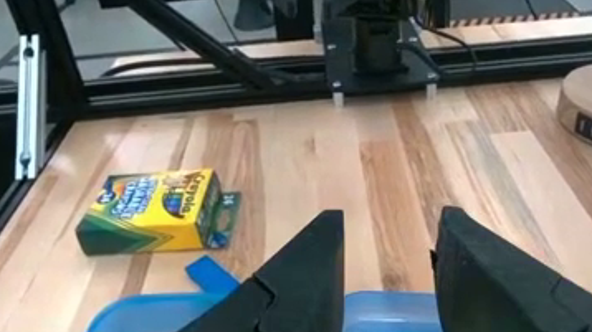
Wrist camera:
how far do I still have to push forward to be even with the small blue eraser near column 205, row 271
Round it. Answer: 25 cm
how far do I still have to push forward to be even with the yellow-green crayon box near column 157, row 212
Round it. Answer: 28 cm
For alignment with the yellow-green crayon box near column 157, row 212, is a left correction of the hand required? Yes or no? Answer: yes
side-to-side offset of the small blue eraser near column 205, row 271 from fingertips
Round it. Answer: 11 cm to the left
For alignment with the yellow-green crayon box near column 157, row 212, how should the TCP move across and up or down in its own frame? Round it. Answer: 15 cm to the left, 15 cm down
